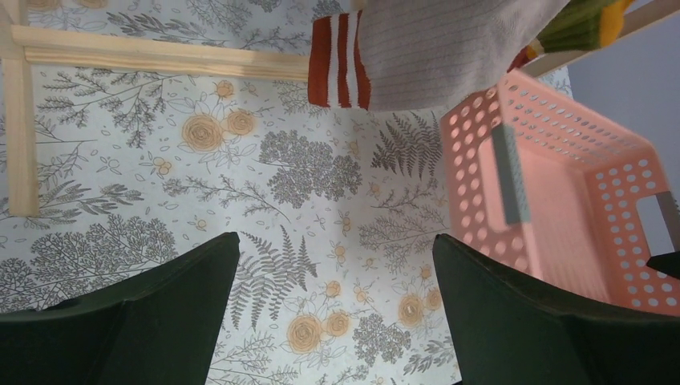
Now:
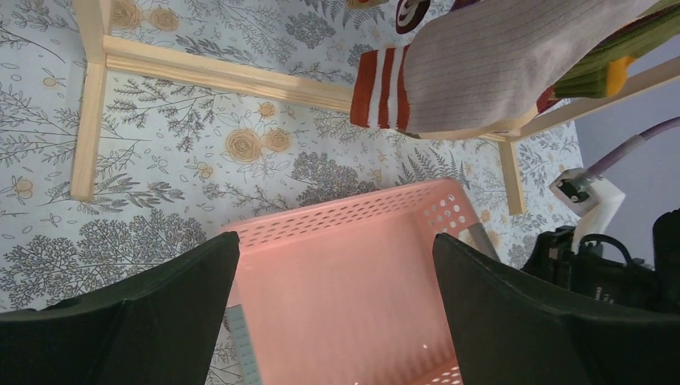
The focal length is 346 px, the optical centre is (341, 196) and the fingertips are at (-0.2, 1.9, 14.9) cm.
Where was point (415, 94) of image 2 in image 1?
[373, 68]
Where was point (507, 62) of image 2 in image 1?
[471, 29]
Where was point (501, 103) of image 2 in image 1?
[468, 76]
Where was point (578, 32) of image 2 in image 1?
out of view
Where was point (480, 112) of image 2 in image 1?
[446, 88]
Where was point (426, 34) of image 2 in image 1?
[377, 0]
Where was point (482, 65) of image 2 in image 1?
[442, 34]
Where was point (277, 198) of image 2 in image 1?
[245, 186]
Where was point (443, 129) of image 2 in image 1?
[408, 108]
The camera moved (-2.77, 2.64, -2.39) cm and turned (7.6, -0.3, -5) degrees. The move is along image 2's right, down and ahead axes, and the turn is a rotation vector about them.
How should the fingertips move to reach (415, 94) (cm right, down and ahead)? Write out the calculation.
Same point in image 1: (373, 68)
Lens distortion: small
Without the rotation = (373, 68) rotated by (-7.6, 0.3, 5) degrees = (382, 121)
Disparity in x = 382 - 415 = -33 px
Pixels from centre = 382 - 341 = 41 px
Depth = (focal length · move right - pixels from centre · move ahead) / disparity = (346 · (-2.77) - 41 · (-2.39)) / (-33) = (-958.42 - (-97.99)) / (-33) = -860.43 / (-33) = 26.1 cm
Right of the camera = (x - centre x) · depth / focal length = (415 - 341) · 26.1 / 346 = 5.6 cm
Down from the camera = (y - centre y) · depth / focal length = (94 - 196) · 26.1 / 346 = -7.7 cm
Offset = (right, down, depth) - fingertips = (5.6, -7.7, 26.1) - (-0.2, 1.9, 14.9) = (5.8, -9.6, 11.2) cm
Would the fingertips close on that exact spot? no
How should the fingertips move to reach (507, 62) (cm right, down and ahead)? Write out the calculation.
Same point in image 1: (471, 29)
Lens distortion: small
Without the rotation = (471, 29) rotated by (-7.6, 0.3, 5) degrees = (478, 93)
Disparity in y = 93 - 62 = 31 px
Pixels from centre = 93 - 196 = -103 px
Depth = (focal length · move down - pixels from centre · move ahead) / disparity = (346 · 2.64 - (-103) · (-2.39)) / 31 = (913.44 - 246.17) / 31 = 667.27 / 31 = 21.5 cm
Right of the camera ≈ 10.5 cm
Down from the camera ≈ -8.4 cm
Offset = (right, down, depth) - fingertips = (10.5, -8.4, 21.5) - (-0.2, 1.9, 14.9) = (10.7, -10.3, 6.6) cm
Would the fingertips close on that exact spot? no
